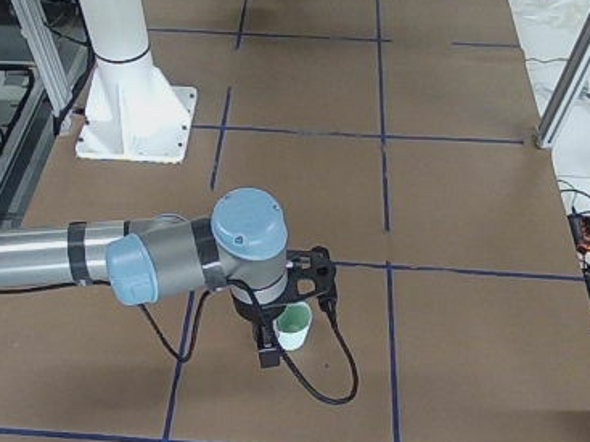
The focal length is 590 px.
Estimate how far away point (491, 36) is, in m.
1.708
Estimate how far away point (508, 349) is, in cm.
112.8
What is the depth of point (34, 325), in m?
1.154
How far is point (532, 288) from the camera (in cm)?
121.0
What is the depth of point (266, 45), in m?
1.691
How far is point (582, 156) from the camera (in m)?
1.577
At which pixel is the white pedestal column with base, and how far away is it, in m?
(135, 113), 1.383 m
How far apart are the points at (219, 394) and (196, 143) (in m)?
0.662
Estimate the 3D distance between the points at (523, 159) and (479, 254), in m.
0.321
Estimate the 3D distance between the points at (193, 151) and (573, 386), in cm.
96.2
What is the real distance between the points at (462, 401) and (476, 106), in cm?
82.6
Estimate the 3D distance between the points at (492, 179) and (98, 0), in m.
0.934
